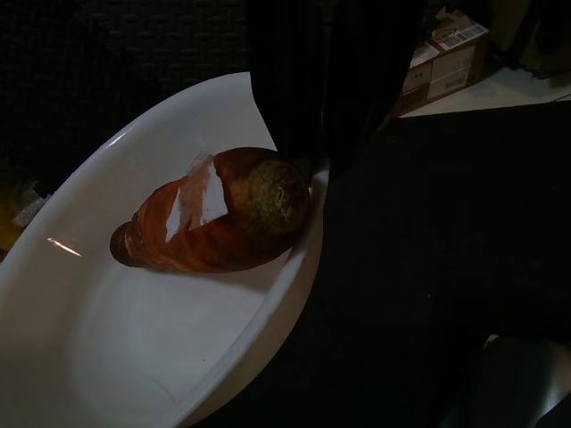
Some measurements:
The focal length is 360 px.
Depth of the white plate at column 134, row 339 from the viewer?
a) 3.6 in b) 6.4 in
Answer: b)
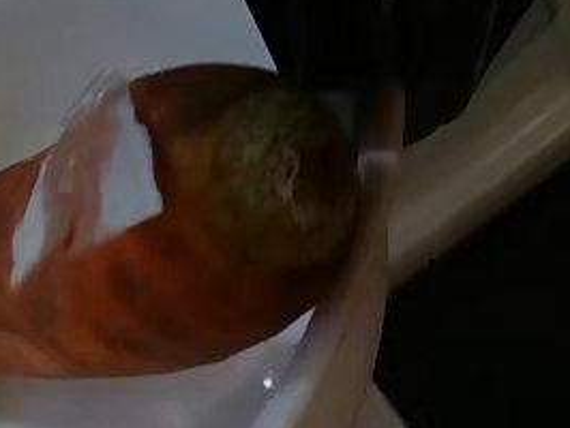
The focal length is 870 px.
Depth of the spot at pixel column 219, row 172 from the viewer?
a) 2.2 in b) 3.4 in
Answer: b)
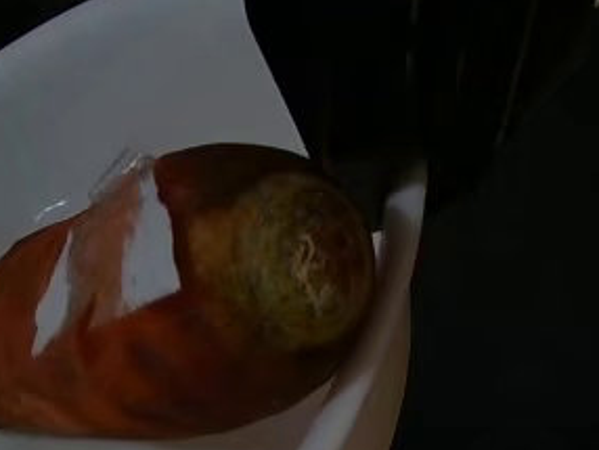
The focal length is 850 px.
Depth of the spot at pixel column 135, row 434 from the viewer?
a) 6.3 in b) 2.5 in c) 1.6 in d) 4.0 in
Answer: d)
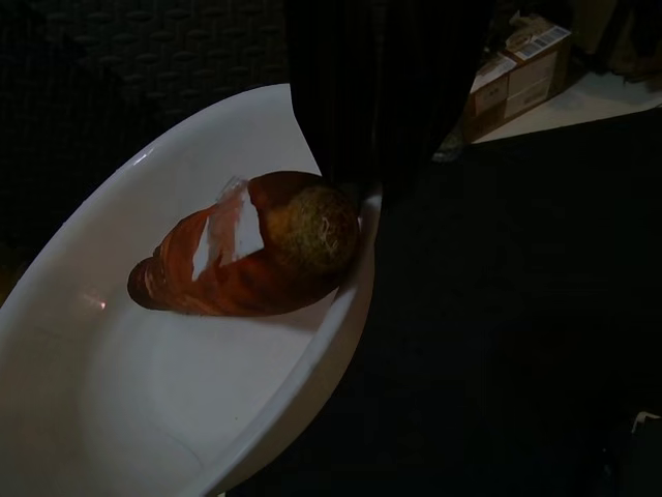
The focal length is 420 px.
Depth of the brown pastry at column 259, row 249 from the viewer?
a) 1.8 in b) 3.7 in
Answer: b)
